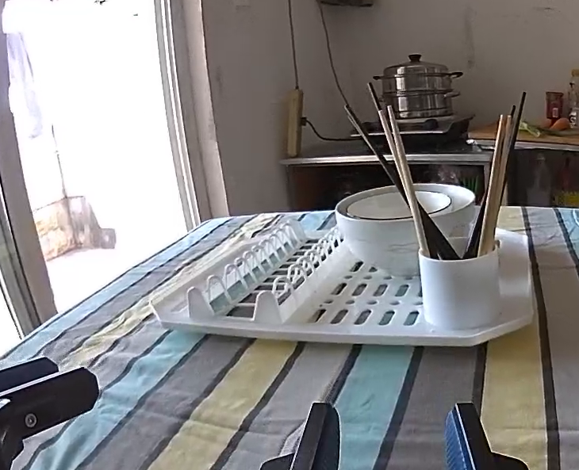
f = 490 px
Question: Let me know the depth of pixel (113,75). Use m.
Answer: Depth: 2.803 metres.

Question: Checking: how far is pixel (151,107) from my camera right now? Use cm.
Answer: Pixel (151,107) sits about 151.8 centimetres away.

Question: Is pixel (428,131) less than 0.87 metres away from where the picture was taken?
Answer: No

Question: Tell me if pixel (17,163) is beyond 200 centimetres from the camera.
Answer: No

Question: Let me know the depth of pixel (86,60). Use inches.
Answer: It's 112.8 inches away.

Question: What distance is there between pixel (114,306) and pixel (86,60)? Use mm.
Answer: That's roughly 2830 millimetres.

